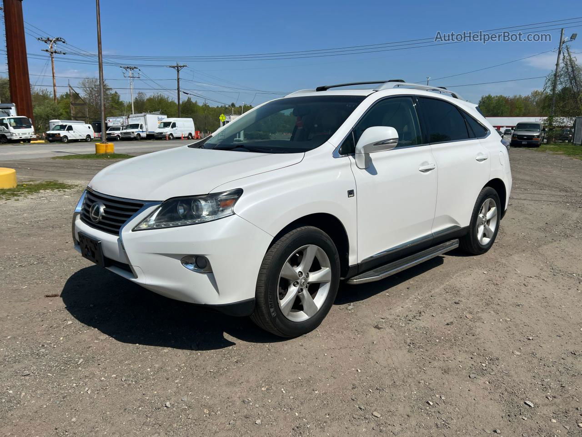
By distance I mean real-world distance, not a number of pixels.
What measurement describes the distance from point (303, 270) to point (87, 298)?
2043 mm

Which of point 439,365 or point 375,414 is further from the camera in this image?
point 439,365

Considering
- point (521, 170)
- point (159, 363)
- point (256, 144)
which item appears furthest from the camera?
point (521, 170)

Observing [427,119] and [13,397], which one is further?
[427,119]

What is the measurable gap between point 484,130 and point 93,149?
28.1m

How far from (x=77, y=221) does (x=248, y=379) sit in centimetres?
181

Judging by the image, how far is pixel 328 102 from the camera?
4.04 m

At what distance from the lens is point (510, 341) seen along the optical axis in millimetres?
3367

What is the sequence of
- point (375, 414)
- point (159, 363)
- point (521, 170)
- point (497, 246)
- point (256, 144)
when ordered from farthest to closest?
point (521, 170), point (497, 246), point (256, 144), point (159, 363), point (375, 414)

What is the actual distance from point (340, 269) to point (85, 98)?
84.3m

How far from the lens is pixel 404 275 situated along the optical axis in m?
4.75

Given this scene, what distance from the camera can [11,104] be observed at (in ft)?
133

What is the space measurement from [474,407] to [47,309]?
3.29 meters

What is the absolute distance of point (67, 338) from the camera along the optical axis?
10.8 ft

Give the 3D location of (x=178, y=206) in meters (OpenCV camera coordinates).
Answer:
(-0.70, -0.07, 2.83)

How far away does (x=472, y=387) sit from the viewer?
280cm

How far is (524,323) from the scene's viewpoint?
12.0 ft

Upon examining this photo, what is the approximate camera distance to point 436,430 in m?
2.41

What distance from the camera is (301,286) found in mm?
3246

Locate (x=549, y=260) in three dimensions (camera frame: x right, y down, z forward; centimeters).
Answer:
(299, 49, 527)

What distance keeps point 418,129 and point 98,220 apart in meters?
2.89

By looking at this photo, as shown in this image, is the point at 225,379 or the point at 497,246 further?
the point at 497,246

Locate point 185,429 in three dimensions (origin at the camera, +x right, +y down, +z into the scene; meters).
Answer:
(-0.55, 1.10, 2.38)
